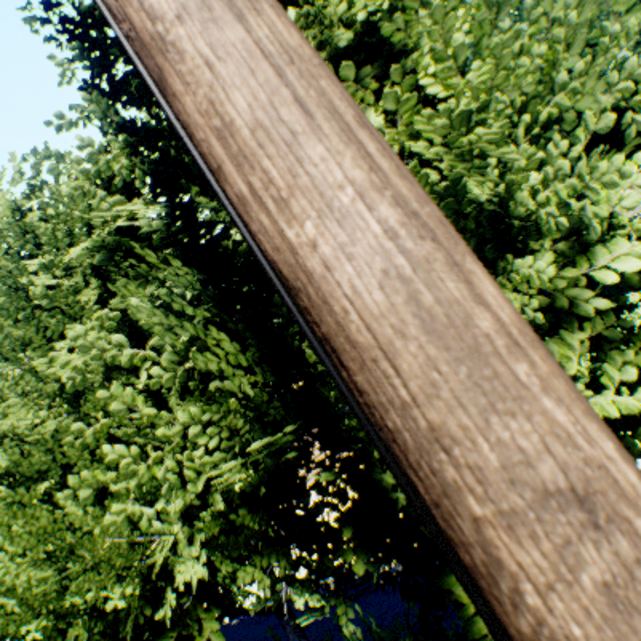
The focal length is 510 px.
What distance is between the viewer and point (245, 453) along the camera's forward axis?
2.42 metres

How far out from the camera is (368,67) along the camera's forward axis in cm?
240

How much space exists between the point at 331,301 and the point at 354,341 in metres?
0.05

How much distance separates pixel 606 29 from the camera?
4.89 ft

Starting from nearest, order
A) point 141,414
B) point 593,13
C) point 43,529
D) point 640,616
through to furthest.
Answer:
1. point 640,616
2. point 593,13
3. point 141,414
4. point 43,529

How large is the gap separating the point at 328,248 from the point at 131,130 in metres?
3.04

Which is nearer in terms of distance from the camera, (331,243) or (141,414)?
(331,243)

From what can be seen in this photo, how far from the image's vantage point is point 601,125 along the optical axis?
5.03 ft

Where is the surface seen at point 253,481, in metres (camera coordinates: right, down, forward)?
(-0.41, 0.95, 3.08)

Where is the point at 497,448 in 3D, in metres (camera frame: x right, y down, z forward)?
(0.16, 0.12, 0.52)

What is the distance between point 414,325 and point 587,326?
5.51 feet

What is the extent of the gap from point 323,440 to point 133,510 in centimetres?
97

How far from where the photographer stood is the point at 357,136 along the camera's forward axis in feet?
1.94

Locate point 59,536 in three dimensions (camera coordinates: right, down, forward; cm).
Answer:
(-206, 170, 396)

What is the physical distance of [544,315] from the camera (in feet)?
7.22

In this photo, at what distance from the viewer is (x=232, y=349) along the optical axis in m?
2.11

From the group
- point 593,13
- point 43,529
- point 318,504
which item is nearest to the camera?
point 593,13

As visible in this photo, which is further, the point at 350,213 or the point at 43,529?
the point at 43,529

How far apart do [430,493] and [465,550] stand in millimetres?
62

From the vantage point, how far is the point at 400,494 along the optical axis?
2.07 m

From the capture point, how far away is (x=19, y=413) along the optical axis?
12.1 feet

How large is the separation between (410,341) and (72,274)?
3.97 m

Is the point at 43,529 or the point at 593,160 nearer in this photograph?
the point at 593,160
